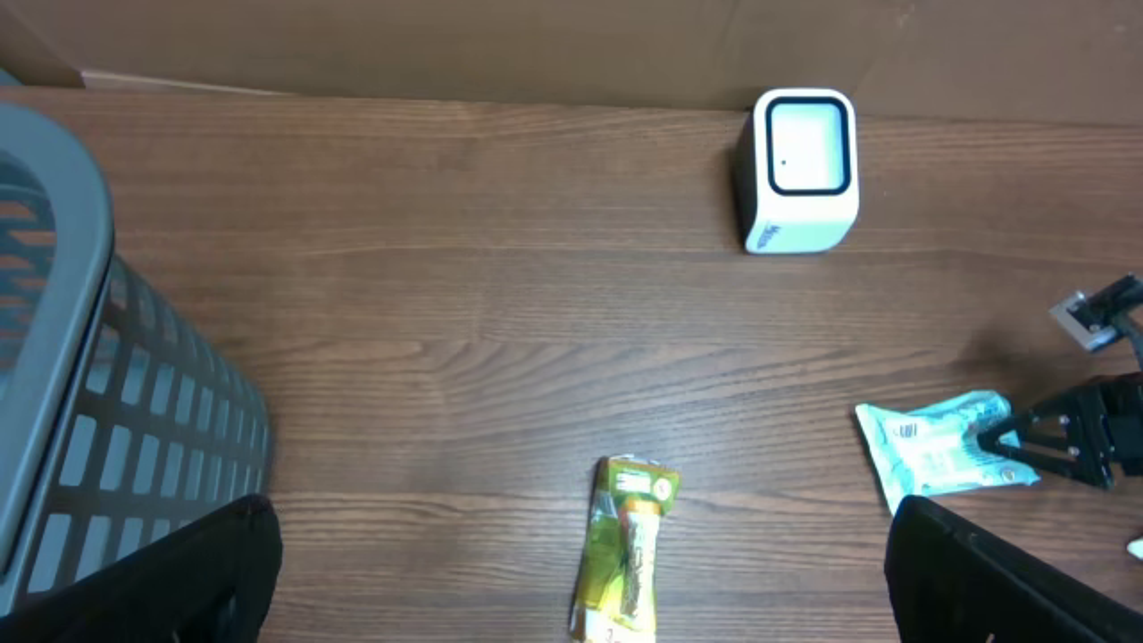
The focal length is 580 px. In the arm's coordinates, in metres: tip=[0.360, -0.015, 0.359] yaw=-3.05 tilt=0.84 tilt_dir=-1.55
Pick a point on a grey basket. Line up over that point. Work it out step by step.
Grey basket: pixel (136, 440)
Where the gripper would land: (535, 548)
Error right in the image ≈ -0.184 m
Error up in the image ≈ 0.041 m
Image right, in the arm's axes = (cos(yaw), sin(yaw)) = (cos(-3.05), sin(-3.05)) = (-0.996, -0.091)
Image up, in the arm's axes = (-sin(yaw), cos(yaw)) = (0.091, -0.996)
Move = error right × image right + error up × image up = -0.184 × (-0.996, -0.091) + 0.041 × (0.091, -0.996) = (0.187, -0.024) m
Goal = tip + move = (0.360, -0.015) + (0.187, -0.024) = (0.547, -0.039) m
Length of the move = √(0.187² + (-0.024)²) = 0.189 m
Lined up before the move (within 0.02 m)? 0.189 ≥ 0.02, so no
